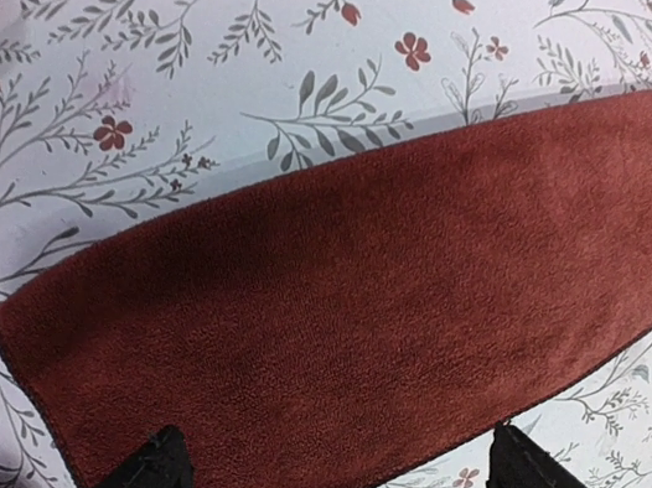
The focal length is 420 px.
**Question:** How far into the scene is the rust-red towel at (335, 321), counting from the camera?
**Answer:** Approx. 15.9 cm

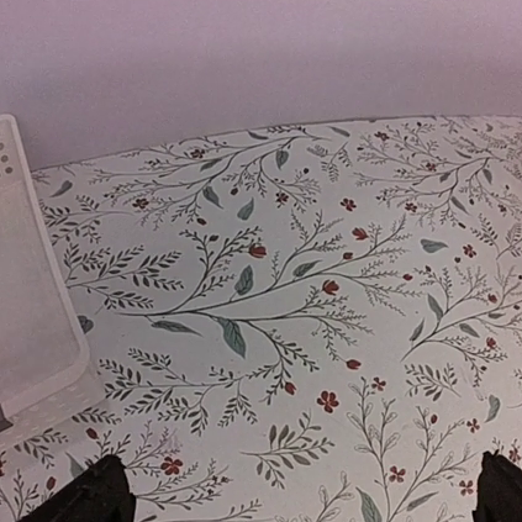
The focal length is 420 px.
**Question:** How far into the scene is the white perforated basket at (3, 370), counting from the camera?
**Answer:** Approx. 27.0 cm

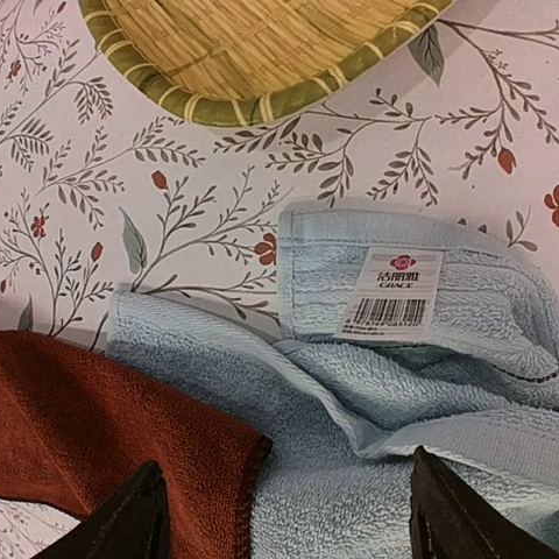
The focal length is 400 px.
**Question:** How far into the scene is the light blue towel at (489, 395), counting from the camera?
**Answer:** Approx. 11.8 cm

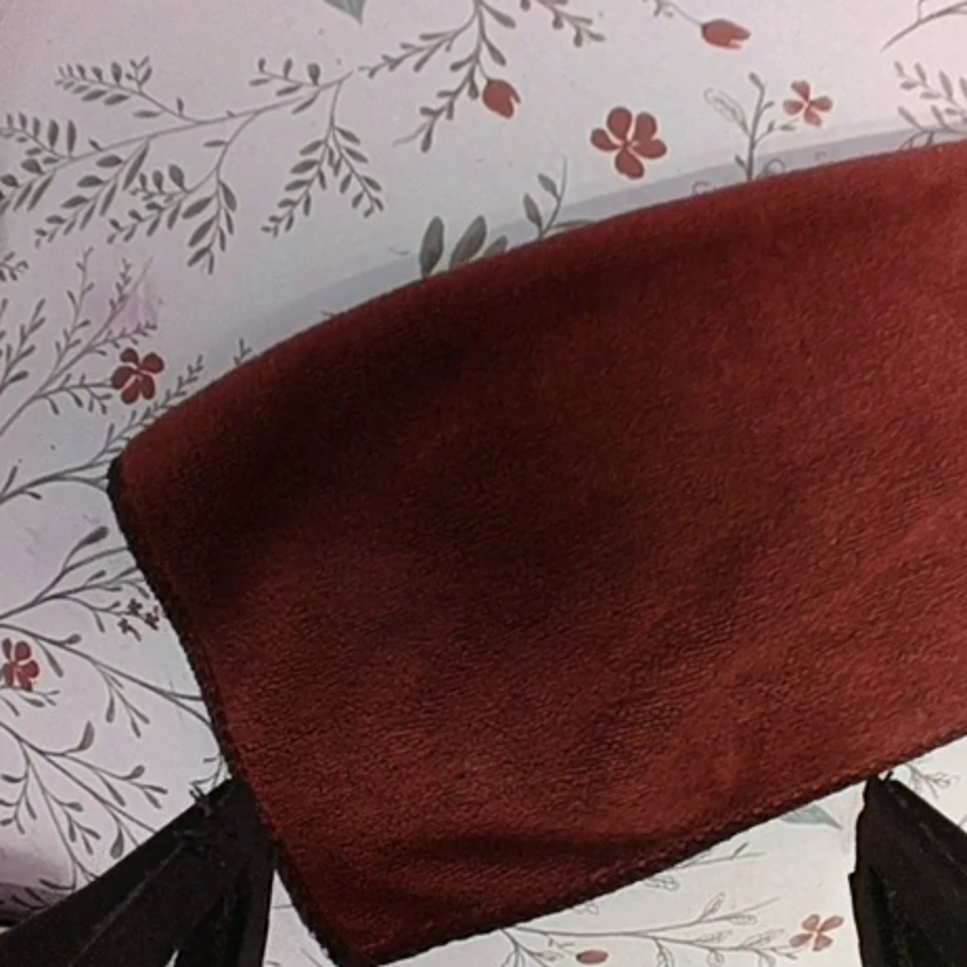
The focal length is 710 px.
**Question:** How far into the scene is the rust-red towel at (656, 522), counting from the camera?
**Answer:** Approx. 14.6 cm

